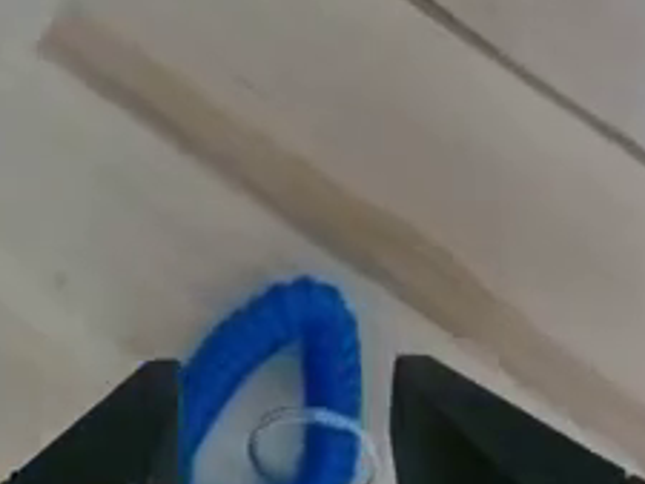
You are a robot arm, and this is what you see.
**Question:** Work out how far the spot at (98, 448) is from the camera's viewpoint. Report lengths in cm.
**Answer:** 8.0 cm

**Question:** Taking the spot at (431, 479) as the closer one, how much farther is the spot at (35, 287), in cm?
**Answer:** 7.6 cm

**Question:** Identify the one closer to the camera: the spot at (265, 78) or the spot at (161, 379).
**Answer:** the spot at (161, 379)

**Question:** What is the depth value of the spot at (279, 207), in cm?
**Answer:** 16.9 cm

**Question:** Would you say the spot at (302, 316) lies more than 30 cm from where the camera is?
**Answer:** no

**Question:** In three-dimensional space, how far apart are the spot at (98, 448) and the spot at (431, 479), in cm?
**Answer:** 3.5 cm

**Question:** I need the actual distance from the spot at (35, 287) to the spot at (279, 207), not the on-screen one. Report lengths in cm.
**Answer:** 4.9 cm

